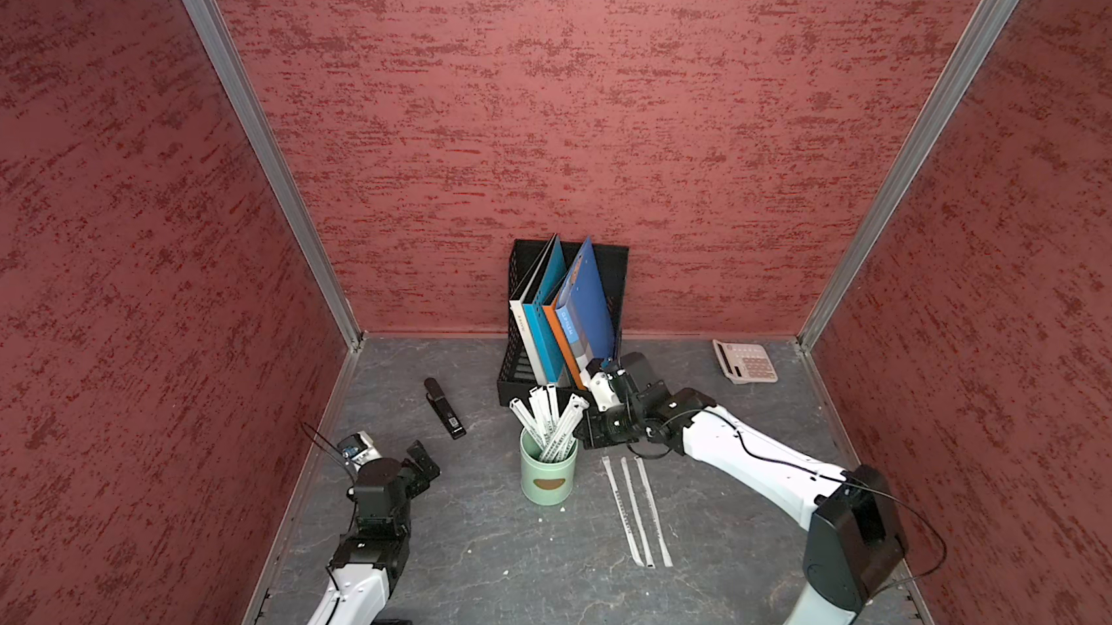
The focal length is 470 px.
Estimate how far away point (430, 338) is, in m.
1.226
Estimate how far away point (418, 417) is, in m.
1.073
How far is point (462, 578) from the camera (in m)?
0.853
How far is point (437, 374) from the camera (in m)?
1.152
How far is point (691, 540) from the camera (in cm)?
90.2
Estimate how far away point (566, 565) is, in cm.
86.8
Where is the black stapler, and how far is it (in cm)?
(435, 396), 106.5 cm
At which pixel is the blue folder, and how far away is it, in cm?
(588, 319), 101.8 cm
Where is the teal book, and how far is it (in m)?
(536, 315), 0.879 m
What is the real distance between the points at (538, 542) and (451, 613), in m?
0.191
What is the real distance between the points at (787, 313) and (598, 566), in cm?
80.2
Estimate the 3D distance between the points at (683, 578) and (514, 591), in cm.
30.5
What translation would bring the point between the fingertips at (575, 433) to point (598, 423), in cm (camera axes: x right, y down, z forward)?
3.4, -2.5, -9.4
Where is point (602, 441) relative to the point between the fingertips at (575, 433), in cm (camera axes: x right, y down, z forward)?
4.0, 0.3, -9.5
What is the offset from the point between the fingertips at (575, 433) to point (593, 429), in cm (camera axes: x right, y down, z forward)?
2.5, -1.6, -10.4
